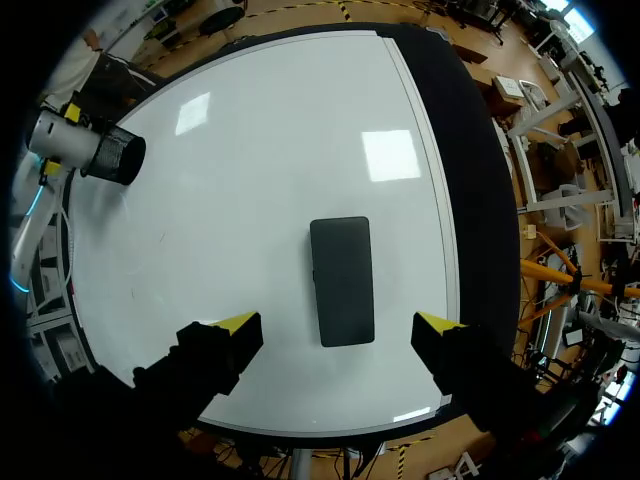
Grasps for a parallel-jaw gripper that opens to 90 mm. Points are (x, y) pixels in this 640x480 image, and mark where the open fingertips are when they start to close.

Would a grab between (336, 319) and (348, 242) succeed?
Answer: No

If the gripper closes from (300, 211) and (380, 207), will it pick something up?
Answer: No

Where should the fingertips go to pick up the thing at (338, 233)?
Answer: [[305, 281], [379, 275]]

